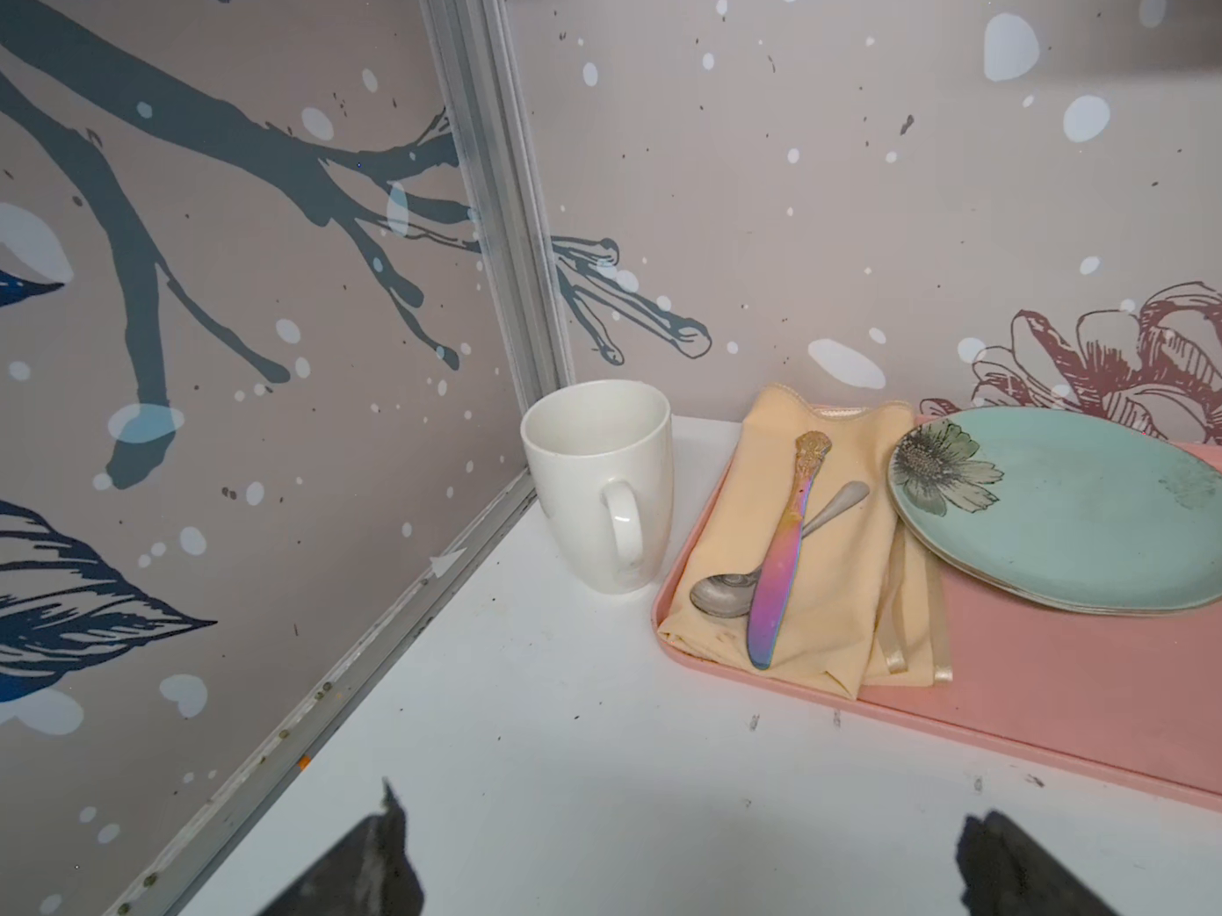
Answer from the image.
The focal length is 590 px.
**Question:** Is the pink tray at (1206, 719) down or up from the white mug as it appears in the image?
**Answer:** down

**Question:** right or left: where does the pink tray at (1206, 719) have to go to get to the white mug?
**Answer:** left

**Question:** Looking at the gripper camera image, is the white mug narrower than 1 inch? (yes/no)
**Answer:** no

